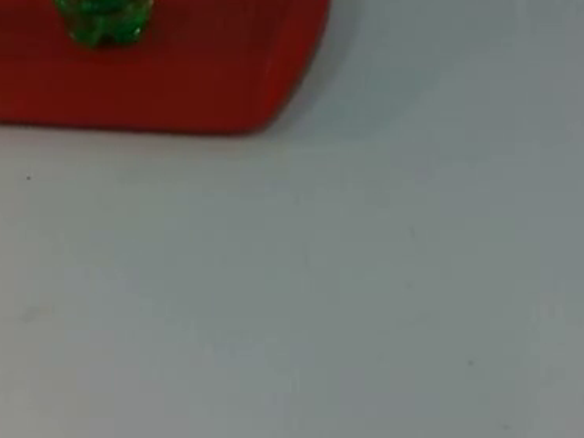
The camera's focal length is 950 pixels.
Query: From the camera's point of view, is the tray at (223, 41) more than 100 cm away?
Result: no
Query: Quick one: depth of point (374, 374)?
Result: ~45.7 cm
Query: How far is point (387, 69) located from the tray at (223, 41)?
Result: ~10.9 cm
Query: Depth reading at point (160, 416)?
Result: ~44.7 cm
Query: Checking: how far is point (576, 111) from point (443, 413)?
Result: ~22.8 cm
